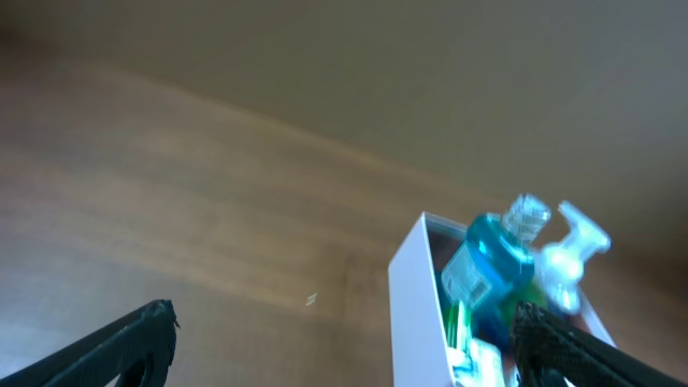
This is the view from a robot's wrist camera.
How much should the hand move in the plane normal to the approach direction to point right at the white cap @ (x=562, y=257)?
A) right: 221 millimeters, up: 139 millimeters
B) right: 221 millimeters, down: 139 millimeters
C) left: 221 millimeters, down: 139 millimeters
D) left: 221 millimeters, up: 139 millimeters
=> B
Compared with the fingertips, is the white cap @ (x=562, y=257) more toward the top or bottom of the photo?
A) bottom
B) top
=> B
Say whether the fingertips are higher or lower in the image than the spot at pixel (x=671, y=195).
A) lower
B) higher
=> A
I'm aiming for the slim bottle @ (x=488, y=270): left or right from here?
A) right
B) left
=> A
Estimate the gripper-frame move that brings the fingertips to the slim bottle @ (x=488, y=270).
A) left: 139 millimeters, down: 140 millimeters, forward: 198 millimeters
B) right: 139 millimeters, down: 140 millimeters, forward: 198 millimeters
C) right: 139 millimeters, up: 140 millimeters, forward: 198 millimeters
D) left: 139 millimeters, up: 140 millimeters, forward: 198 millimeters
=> B
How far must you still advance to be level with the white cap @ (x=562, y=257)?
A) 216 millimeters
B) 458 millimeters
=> A
